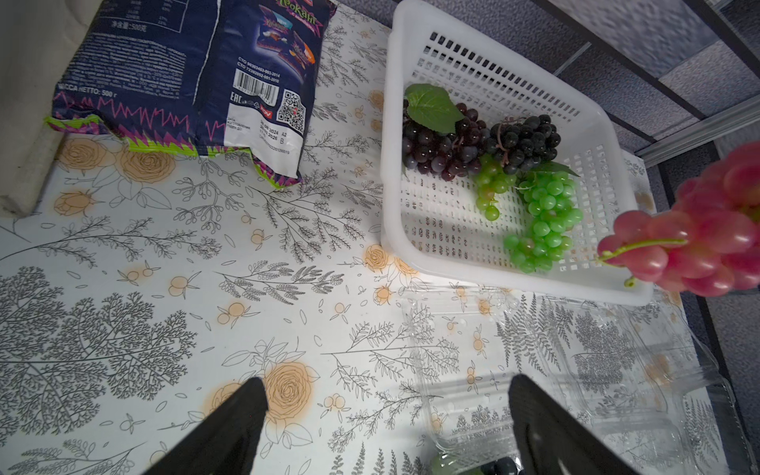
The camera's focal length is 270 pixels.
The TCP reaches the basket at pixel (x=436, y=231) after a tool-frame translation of 6.6 cm to the right, 5.7 cm down and 23.5 cm forward.
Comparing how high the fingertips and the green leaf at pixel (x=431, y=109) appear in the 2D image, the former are lower.
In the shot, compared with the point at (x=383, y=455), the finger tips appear higher.
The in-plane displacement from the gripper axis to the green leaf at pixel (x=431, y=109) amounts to 5.5 cm to the right and 7.1 cm up.
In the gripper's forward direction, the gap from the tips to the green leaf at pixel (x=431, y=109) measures 26.9 cm.
